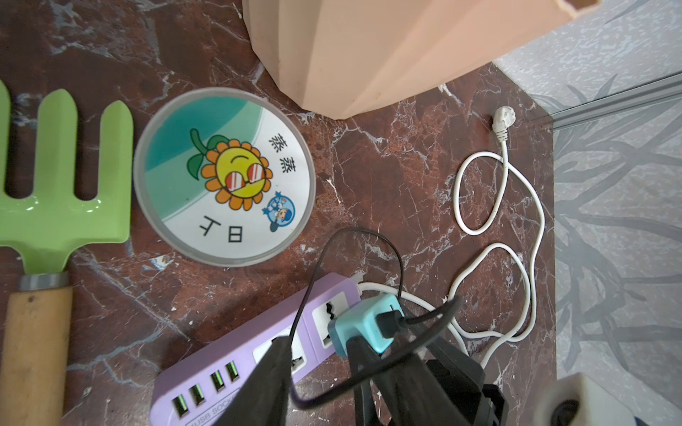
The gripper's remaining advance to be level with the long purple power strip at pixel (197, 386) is 1.1in.
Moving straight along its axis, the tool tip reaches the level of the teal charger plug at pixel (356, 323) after 2.0in.
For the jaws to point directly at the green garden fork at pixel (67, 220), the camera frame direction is up.
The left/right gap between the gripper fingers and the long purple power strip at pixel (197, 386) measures 3.6in to the left.
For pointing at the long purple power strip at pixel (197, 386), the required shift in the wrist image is down.
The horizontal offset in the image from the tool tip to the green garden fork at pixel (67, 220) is 6.4in to the left.
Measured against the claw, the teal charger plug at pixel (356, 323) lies right.
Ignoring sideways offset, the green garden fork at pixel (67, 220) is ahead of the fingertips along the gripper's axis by 2.4in.
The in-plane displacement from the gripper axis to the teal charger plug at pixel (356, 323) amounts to 0.4in to the right and 1.9in down.
